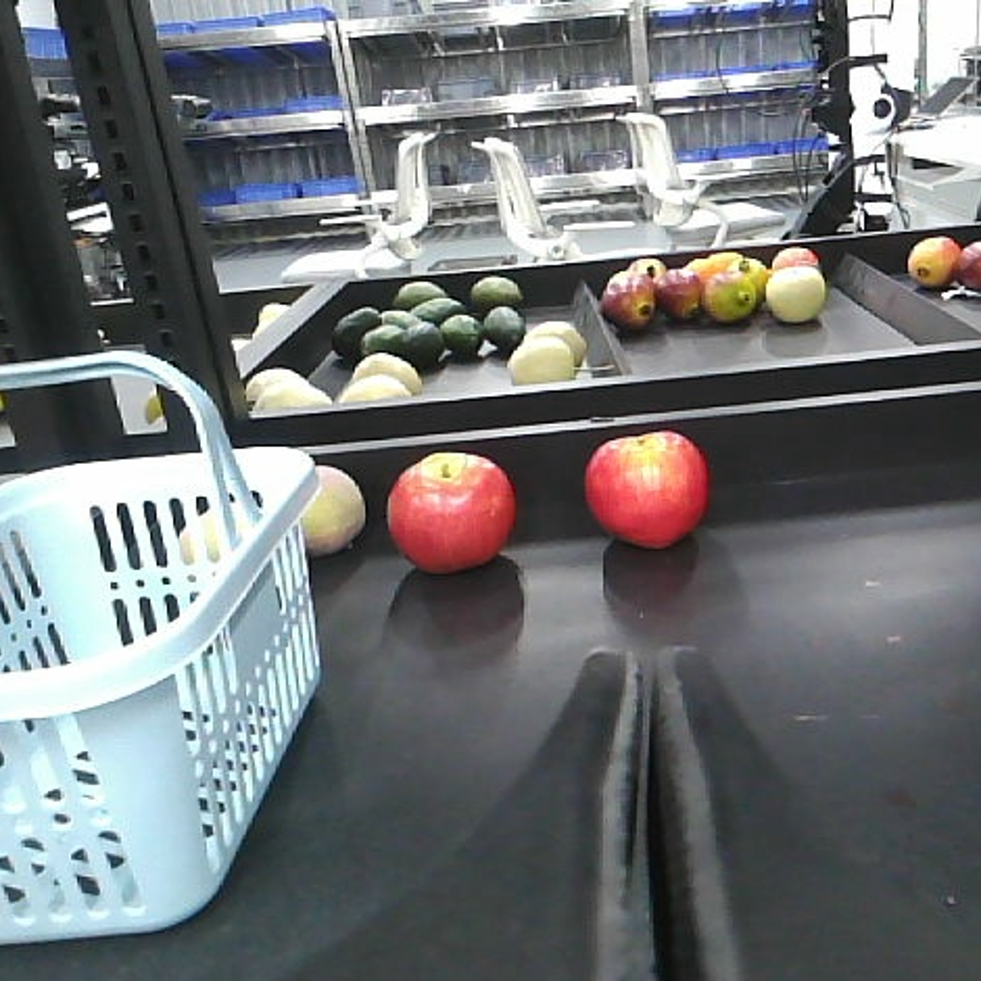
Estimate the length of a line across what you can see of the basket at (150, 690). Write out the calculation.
True span ~ 25.9 cm
Endpoints: (150, 357), (150, 929)
Span in pixels = 929 - 357 = 572 px
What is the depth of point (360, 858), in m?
0.512
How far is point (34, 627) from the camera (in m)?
0.628
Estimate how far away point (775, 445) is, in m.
0.915
